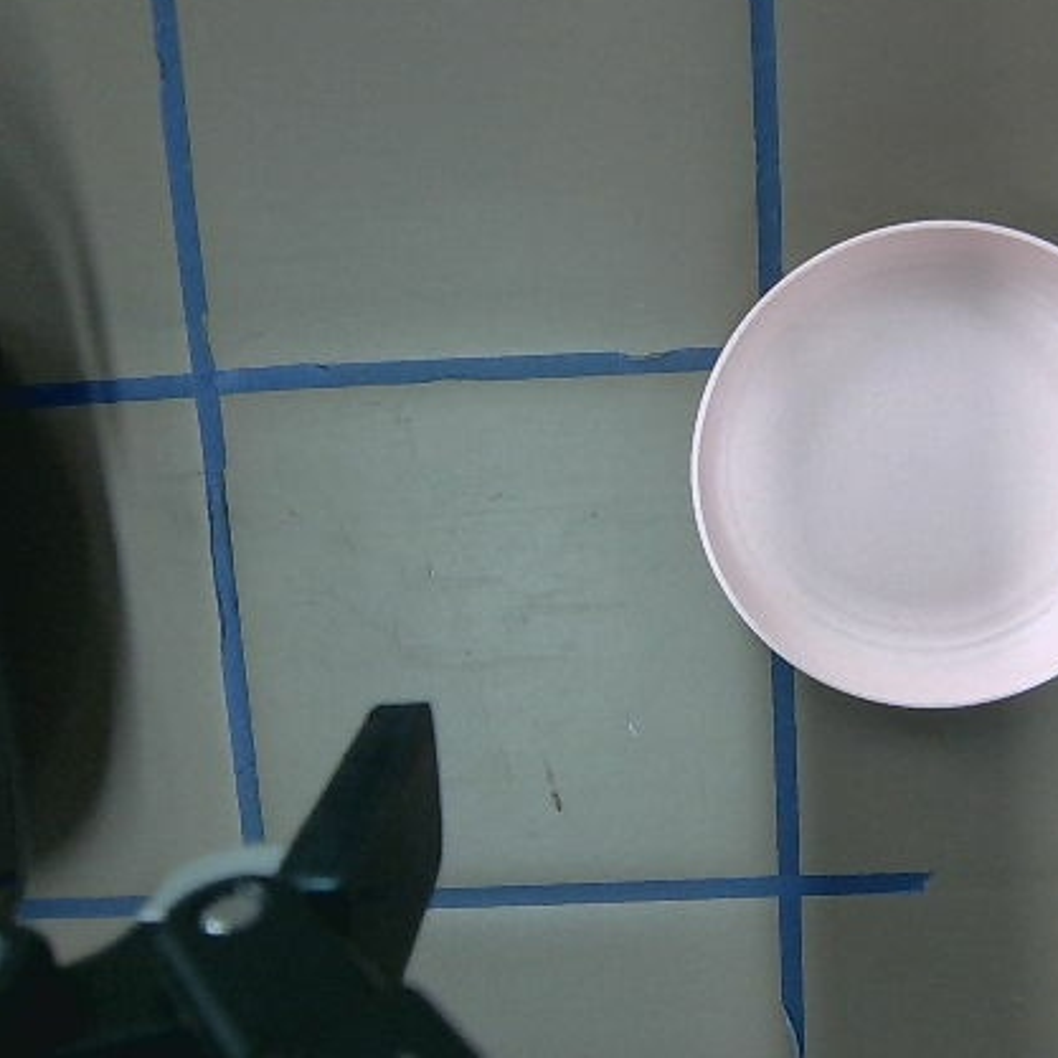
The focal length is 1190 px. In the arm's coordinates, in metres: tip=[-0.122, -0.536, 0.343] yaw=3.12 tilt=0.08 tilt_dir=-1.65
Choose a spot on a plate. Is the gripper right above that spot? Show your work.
Plate: pixel (942, 442)
Going straight down, the gripper lands at: (748, 435)
Gap right in the picture ≈ 0.081 m
Gap up in the picture ≈ -0.005 m
Picture right, in the arm's axes = (cos(yaw), sin(yaw)) = (cos(3.12), sin(3.12)) = (-1.000, 0.022)
Picture up, in the arm's axes = (-sin(yaw), cos(yaw)) = (-0.022, -1.000)
Move = gap right × picture right + gap up × picture up = 0.081 × (-1.000, 0.022) + (-0.005) × (-0.022, -1.000) = (-0.081, 0.007) m
Target = tip + move = (-0.122, -0.536) + (-0.081, 0.007) = (-0.203, -0.529) m
Length of the move = √((-0.081)² + 0.007²) = 0.081 m
Lined up (within 0.02 m)? 0.081 ≥ 0.02, so no
